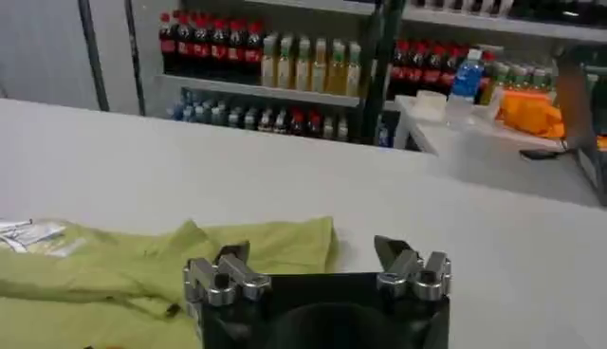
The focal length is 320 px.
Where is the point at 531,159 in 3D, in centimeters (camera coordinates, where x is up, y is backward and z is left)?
(4.8, -72.1, -52.0)

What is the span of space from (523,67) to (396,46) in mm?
539

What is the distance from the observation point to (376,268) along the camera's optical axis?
1.150 feet

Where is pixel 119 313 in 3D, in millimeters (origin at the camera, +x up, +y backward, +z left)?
(-114, -267, 162)

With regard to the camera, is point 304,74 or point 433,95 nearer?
point 433,95

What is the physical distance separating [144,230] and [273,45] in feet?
3.666

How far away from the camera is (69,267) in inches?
11.73

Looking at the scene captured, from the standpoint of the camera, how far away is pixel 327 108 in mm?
1531

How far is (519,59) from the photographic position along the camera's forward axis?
60.20 inches

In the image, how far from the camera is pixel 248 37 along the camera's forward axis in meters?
1.289

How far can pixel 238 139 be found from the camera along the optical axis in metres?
0.630

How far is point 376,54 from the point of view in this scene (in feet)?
3.837

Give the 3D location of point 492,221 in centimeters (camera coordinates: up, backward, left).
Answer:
(-6.1, -46.4, -27.6)

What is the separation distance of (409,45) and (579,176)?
85.9cm

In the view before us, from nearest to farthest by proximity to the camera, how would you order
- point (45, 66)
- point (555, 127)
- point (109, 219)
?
point (109, 219) → point (555, 127) → point (45, 66)

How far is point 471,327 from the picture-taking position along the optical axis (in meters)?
0.293

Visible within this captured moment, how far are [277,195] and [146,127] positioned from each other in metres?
0.363

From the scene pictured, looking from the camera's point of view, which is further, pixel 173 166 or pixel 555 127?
pixel 555 127

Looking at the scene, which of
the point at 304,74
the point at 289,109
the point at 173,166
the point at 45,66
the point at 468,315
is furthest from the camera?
the point at 45,66

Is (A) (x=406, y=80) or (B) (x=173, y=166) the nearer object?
(B) (x=173, y=166)

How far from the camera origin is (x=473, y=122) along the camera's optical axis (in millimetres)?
962

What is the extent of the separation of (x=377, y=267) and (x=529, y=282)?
17.7cm

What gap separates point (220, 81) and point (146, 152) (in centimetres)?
87.3
